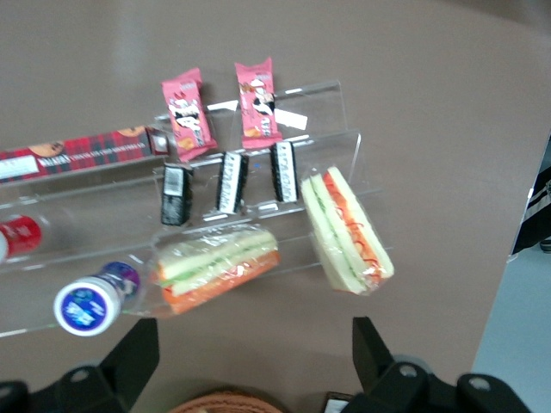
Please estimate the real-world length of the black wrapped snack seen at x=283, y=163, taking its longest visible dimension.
About 7.1cm.
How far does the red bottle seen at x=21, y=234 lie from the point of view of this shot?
About 41.1cm.
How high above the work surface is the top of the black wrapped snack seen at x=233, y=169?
About 14.5cm.
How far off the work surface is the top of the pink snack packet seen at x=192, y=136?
About 6.7cm.
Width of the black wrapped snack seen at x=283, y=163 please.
About 2.9cm.
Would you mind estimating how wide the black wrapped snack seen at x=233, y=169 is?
About 3.1cm.
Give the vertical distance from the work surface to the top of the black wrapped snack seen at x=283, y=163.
About 14.5cm.
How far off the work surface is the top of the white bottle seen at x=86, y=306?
About 23.3cm.
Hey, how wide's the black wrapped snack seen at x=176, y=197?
About 3.4cm.
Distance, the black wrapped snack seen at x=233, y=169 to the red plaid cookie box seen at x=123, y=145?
About 14.8cm.
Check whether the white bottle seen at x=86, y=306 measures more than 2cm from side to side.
Yes.
